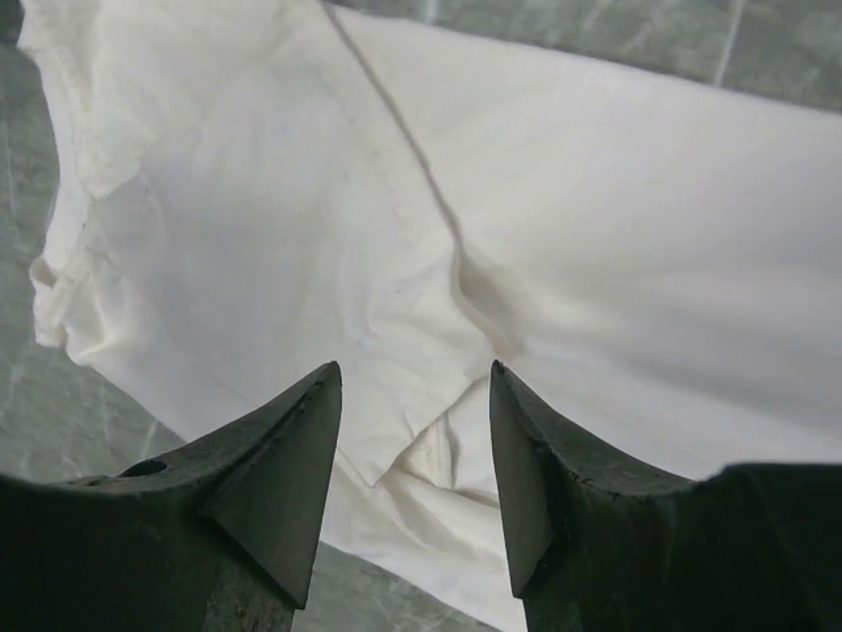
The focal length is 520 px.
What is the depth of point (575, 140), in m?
0.19
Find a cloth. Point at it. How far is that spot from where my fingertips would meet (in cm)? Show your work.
Where the fingertips would meet: at (413, 377), depth ≈ 14.9 cm
Cloth: at (305, 183), depth ≈ 24.5 cm
Forward = object depth - fingertip depth = 24.5 - 14.9 = 9.6 cm
Right of the fingertips ≈ -5.4 cm
Down from the fingertips ≈ -8.0 cm
Distance = √(forward² + right² + down²) = √(9.6² + (-5.4)² + (-8.0)²) = 13.6 cm
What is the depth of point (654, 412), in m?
0.20
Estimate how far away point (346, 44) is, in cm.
21.9
